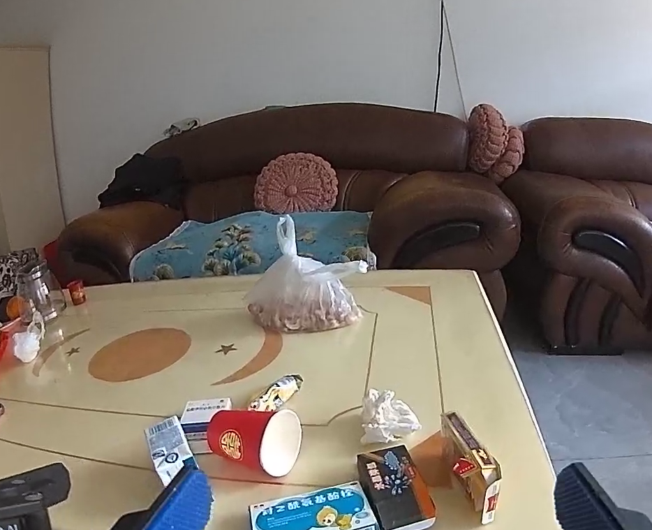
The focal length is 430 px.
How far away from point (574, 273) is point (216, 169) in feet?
5.474

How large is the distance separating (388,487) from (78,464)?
0.399 m

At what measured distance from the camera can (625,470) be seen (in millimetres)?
819

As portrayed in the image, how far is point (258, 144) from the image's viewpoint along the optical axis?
2005 mm

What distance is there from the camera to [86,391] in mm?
616

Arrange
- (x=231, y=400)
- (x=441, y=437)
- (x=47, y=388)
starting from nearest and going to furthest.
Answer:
(x=441, y=437)
(x=231, y=400)
(x=47, y=388)

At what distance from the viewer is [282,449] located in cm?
41.5

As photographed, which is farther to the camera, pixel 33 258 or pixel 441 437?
pixel 33 258

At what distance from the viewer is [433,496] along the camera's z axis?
1.192 ft

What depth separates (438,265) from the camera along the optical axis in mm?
1366

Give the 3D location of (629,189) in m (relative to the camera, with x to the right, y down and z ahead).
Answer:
(1.383, -0.426, 1.629)

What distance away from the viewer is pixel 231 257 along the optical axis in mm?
1501

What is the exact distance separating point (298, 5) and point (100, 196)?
1.408m

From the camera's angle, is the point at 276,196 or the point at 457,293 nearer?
the point at 457,293

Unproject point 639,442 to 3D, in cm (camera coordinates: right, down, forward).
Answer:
(88.9, 47.1, 90.2)

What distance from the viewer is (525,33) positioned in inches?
71.87

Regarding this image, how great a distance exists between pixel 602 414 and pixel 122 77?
298.8cm

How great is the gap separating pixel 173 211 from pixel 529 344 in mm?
1696

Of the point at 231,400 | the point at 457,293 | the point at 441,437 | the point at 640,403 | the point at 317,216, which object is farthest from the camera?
the point at 317,216

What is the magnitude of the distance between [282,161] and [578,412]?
60.63 inches

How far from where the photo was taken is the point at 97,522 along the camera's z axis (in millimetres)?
356

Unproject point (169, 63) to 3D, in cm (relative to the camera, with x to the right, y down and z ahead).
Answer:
(-93.9, -122.1, 223.9)
